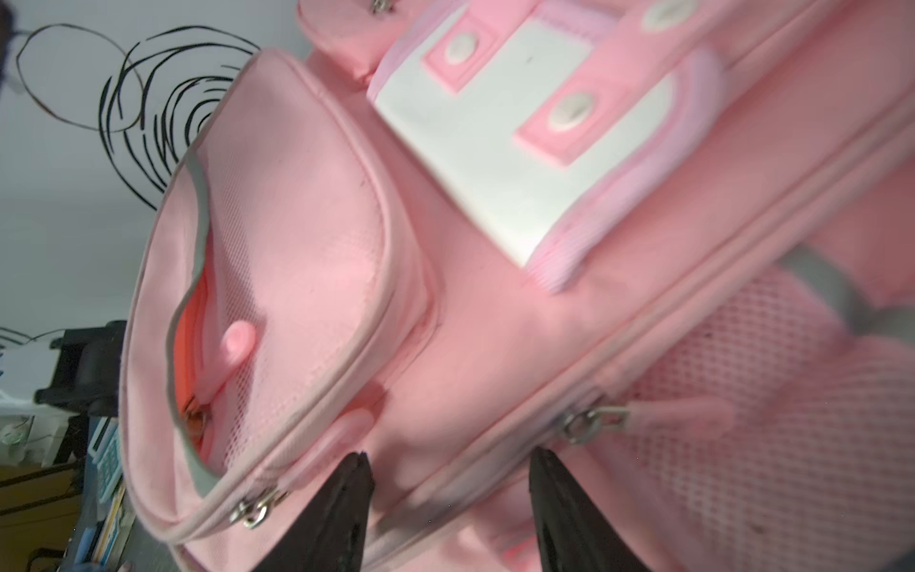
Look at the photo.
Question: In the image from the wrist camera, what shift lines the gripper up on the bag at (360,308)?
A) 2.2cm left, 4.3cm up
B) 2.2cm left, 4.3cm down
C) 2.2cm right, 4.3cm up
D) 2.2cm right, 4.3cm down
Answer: A

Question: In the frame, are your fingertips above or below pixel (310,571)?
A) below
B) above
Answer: B

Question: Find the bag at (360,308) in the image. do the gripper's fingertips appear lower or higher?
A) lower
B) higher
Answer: A

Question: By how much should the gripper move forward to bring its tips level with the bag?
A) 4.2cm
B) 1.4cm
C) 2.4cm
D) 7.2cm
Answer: B

